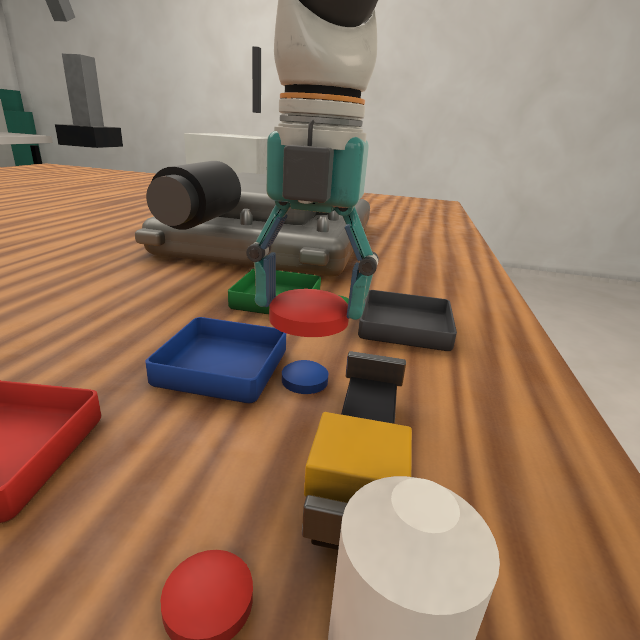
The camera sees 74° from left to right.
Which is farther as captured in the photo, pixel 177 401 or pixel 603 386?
pixel 603 386

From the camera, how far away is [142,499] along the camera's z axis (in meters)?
0.291

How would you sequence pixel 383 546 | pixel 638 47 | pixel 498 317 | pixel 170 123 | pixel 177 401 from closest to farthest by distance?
pixel 383 546 < pixel 177 401 < pixel 498 317 < pixel 638 47 < pixel 170 123

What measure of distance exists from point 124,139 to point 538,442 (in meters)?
4.377

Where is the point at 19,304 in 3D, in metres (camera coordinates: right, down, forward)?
(-0.399, -0.021, 0.563)

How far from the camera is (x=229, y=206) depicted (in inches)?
28.09

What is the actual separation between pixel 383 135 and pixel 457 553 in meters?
3.656

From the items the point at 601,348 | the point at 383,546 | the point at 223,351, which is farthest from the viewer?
the point at 601,348

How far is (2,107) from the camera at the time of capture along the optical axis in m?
3.569

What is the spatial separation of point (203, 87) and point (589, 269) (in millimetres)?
3564

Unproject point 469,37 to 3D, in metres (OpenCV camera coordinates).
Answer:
(1.080, -2.041, 3.058)

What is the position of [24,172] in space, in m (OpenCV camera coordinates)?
(-1.169, -0.584, 1.675)

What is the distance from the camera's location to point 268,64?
3385mm

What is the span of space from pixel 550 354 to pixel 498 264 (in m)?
0.404

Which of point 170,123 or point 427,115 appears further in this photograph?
point 170,123

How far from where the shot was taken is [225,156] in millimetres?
2793

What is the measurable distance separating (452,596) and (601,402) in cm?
204.0

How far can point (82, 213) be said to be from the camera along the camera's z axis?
1.079 m

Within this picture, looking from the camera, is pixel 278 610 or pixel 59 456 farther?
pixel 59 456

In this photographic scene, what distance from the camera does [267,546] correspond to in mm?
264

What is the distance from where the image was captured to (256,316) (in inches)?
22.64

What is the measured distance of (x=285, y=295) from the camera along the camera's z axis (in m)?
0.382

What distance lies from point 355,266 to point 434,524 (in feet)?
0.749
